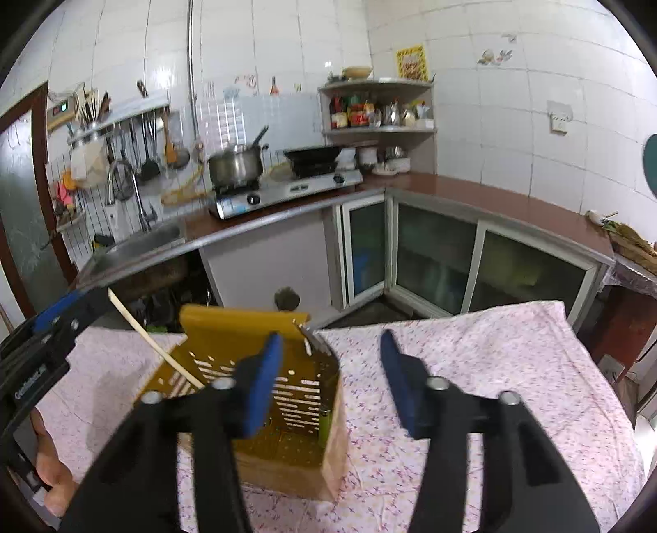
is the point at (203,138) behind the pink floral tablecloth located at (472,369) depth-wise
Yes
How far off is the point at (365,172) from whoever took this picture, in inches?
About 62.8 in
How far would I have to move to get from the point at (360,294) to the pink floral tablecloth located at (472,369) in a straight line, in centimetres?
About 113.9 cm
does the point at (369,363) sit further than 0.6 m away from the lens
No
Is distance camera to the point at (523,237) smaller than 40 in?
Yes
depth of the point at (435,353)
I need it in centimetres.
About 30.4 cm
